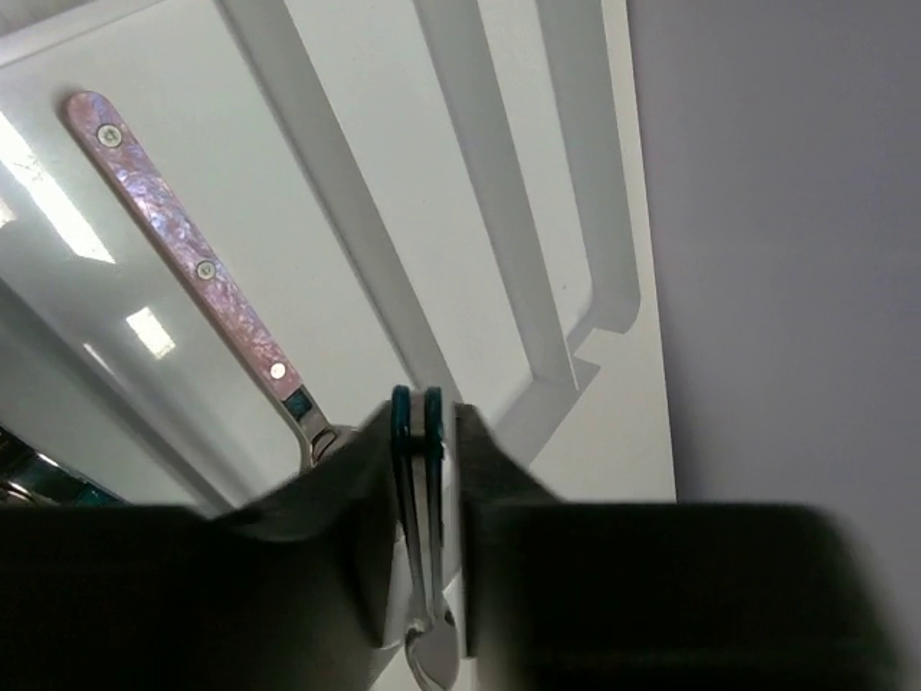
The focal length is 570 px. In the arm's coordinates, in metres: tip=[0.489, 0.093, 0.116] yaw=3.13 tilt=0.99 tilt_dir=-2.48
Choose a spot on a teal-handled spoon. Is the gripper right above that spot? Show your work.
Teal-handled spoon: pixel (413, 432)
Spot straight below the gripper: (244, 343)
Gap right in the picture ≈ -0.020 m (as if seen from straight overhead; perspective puts the point's pixel right of the landing spot)
Gap up in the picture ≈ 0.007 m (as if seen from straight overhead; perspective puts the point's pixel below the landing spot)
Picture right, in the arm's axes = (cos(yaw), sin(yaw)) = (cos(3.13), sin(3.13)) = (-1.000, 0.012)
Picture up, in the arm's axes = (-sin(yaw), cos(yaw)) = (-0.012, -1.000)
Move = gap right × picture right + gap up × picture up = -0.020 × (-1.000, 0.012) + 0.007 × (-0.012, -1.000) = (0.020, -0.007) m
Goal = tip + move = (0.489, 0.093) + (0.020, -0.007) = (0.509, 0.086) m
Distance to move = √(0.020² + (-0.007)²) = 0.021 m
Lined up (within 0.02 m)? 0.021 ≥ 0.02, so no
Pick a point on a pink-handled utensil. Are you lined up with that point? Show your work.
Pink-handled utensil: pixel (187, 246)
Spot straight below the gripper: (244, 343)
Gap right in the picture ≈ -0.015 m
Gap up in the picture ≈ 0.037 m
Picture right, in the arm's axes = (cos(yaw), sin(yaw)) = (cos(3.13), sin(3.13)) = (-1.000, 0.012)
Picture up, in the arm's axes = (-sin(yaw), cos(yaw)) = (-0.012, -1.000)
Move = gap right × picture right + gap up × picture up = -0.015 × (-1.000, 0.012) + 0.037 × (-0.012, -1.000) = (0.015, -0.037) m
Goal = tip + move = (0.489, 0.093) + (0.015, -0.037) = (0.504, 0.056) m
Distance to move = √(0.015² + (-0.037)²) = 0.040 m
Lined up (within 0.02 m)? 0.040 ≥ 0.02, so no
